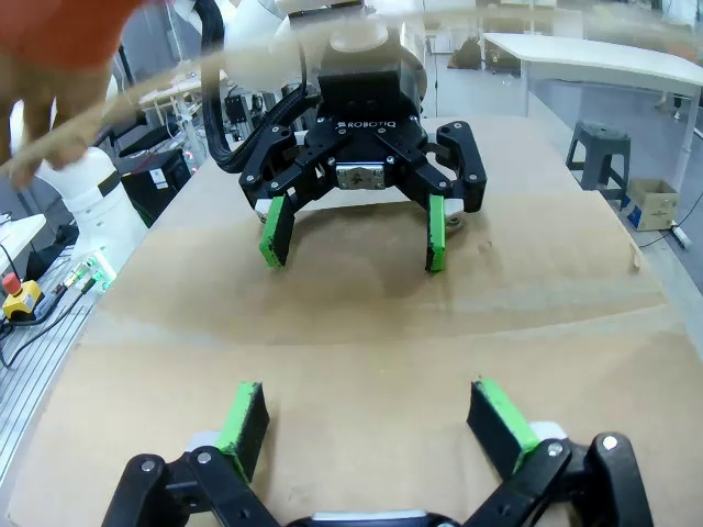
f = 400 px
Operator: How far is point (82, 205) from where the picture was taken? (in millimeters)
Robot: about 557 millimeters
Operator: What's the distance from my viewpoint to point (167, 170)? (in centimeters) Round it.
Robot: about 179 centimeters
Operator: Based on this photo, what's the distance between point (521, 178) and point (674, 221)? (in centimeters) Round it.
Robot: about 180 centimeters
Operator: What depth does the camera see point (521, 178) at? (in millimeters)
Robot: about 474 millimeters
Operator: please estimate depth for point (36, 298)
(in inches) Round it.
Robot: about 26 inches
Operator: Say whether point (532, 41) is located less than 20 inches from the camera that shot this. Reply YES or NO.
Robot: NO
